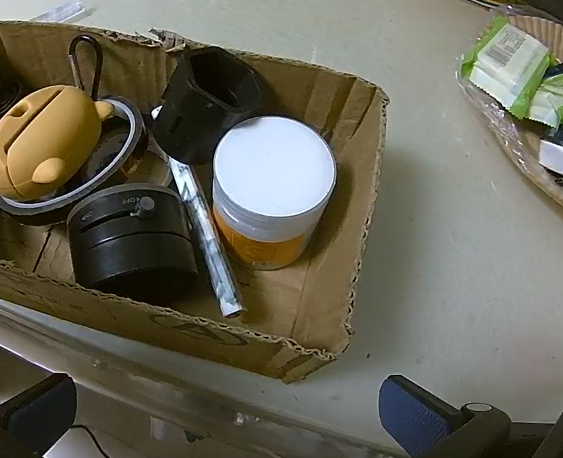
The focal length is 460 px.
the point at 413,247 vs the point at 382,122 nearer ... The point at 382,122.
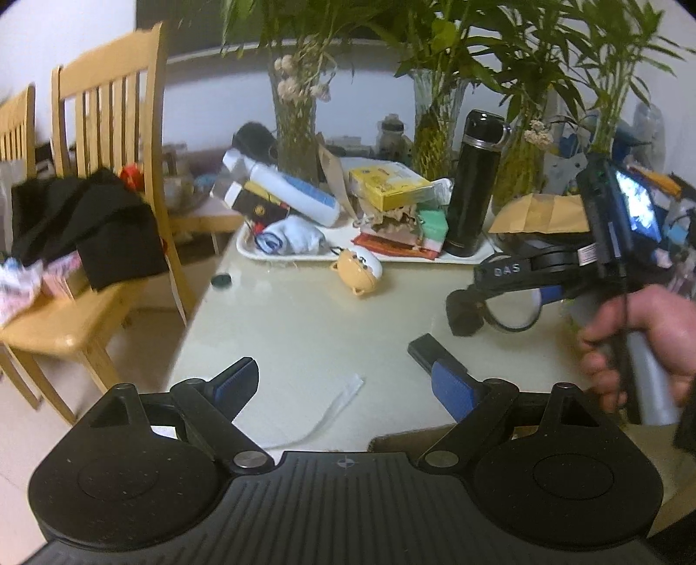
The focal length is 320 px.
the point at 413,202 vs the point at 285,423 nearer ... The point at 285,423.
